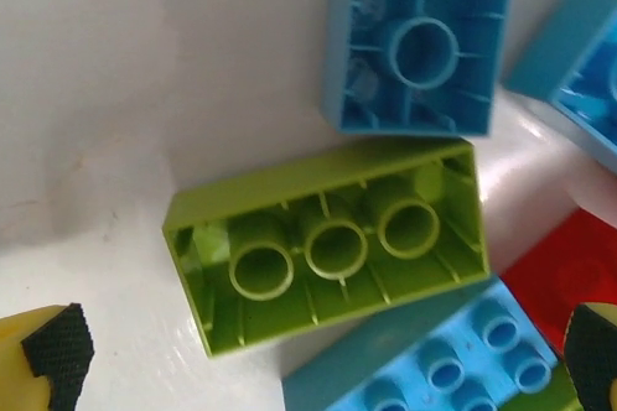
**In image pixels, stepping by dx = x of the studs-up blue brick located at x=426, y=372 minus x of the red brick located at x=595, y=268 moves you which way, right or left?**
Left.

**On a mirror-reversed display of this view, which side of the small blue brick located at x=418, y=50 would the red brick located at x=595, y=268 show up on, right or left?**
Left.

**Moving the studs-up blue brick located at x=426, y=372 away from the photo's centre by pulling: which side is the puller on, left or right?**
Right.

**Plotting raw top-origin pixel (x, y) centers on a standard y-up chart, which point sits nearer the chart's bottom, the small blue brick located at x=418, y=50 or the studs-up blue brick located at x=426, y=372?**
The small blue brick.

